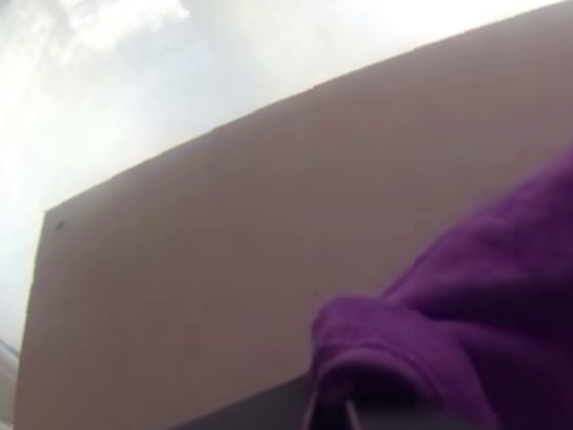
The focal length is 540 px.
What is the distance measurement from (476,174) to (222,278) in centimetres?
15.1

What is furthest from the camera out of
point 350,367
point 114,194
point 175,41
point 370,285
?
point 175,41

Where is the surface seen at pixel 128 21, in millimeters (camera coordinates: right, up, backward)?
(-153, 186, -484)

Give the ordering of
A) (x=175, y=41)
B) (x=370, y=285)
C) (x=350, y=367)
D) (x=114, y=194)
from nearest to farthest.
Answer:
(x=350, y=367) → (x=370, y=285) → (x=114, y=194) → (x=175, y=41)

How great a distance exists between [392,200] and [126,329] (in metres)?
0.172

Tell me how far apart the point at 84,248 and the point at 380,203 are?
0.711ft

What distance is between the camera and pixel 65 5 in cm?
46.4

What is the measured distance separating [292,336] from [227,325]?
39mm

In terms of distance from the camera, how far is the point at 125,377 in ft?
0.945

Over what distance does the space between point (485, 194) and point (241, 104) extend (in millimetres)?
339

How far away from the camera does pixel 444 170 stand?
0.288 m

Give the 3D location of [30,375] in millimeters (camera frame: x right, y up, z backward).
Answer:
(-171, -103, -320)

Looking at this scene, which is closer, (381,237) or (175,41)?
(381,237)

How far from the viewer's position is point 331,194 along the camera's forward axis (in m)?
0.310

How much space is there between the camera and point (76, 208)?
413 millimetres

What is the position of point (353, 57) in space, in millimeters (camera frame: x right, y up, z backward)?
(65, 158, -525)

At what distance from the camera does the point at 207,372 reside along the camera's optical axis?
268mm

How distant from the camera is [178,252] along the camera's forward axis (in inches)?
13.03

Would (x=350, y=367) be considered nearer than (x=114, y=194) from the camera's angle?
Yes

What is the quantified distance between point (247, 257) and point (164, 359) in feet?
0.243

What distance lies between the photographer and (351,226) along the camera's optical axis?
29.0 centimetres

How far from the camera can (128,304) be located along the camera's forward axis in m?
0.322
